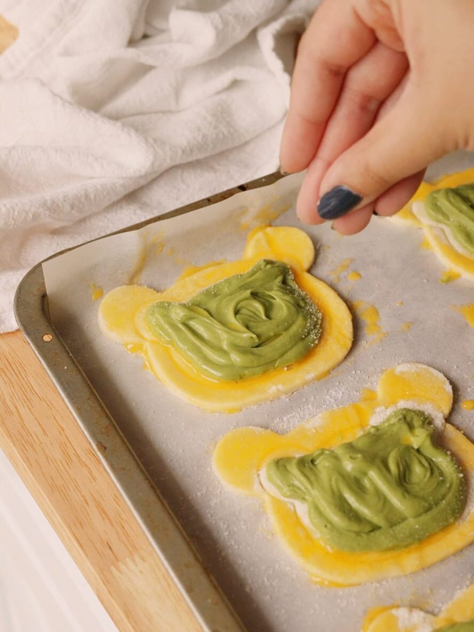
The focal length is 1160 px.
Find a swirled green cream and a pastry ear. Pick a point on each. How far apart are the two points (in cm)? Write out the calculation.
Swirled green cream: pixel (376, 486), depth ≈ 38.3 cm
Pastry ear: pixel (416, 387), depth ≈ 41.9 cm
Difference across the image ≈ 3.6 cm
Depth difference = 41.9 − 38.3 = 3.6 cm
Distance = √(difference across the image² + depth difference²) = √(3.6² + 3.6²) = 5.1 cm
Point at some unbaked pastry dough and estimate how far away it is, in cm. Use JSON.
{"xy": [248, 389], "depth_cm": 42.0}
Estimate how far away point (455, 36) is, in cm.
32.8
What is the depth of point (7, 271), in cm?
45.9
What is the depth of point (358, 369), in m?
0.430
